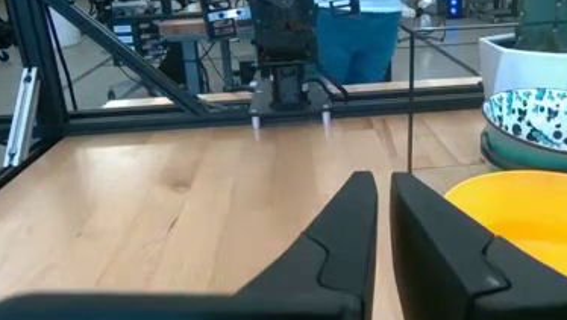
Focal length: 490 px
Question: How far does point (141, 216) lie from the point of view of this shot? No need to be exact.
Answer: 23 inches

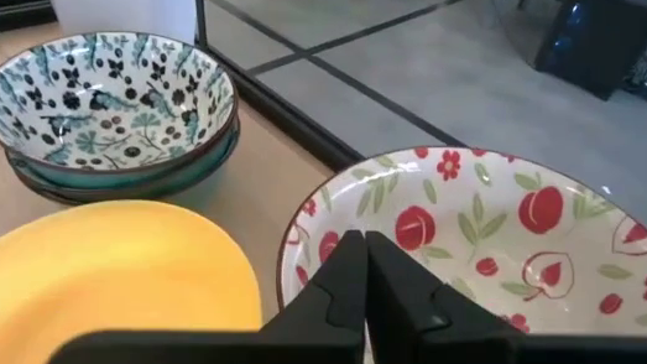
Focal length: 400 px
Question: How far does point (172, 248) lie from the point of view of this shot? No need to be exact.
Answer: 8 inches

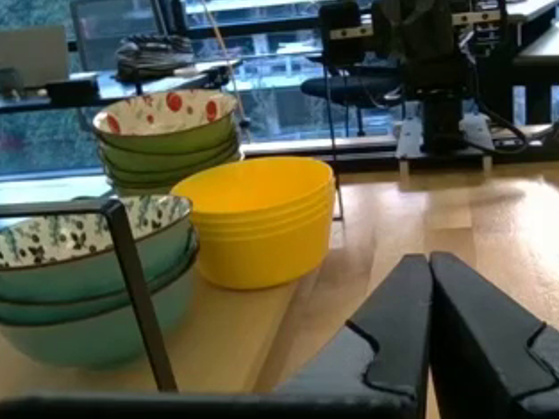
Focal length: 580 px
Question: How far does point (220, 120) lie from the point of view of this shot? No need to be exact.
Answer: 19 inches

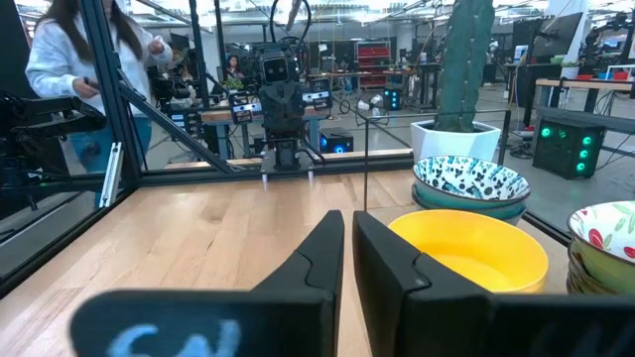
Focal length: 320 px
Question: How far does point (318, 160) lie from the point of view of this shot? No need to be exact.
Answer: 34 inches

